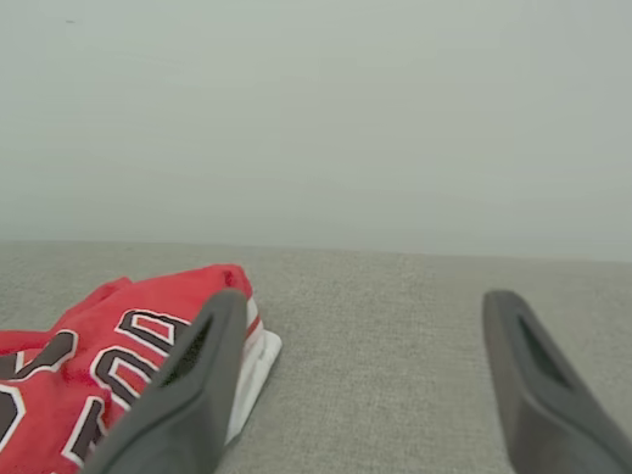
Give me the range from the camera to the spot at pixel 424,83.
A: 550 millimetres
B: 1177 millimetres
A
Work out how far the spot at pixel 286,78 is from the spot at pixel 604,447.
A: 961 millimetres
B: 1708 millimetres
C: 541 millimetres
C
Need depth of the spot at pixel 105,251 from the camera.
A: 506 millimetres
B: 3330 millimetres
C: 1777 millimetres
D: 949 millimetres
A
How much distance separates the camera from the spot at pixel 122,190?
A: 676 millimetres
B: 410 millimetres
A
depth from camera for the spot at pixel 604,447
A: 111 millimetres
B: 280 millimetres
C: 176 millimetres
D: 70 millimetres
D
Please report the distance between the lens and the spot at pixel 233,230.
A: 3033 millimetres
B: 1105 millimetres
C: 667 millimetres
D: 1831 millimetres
C
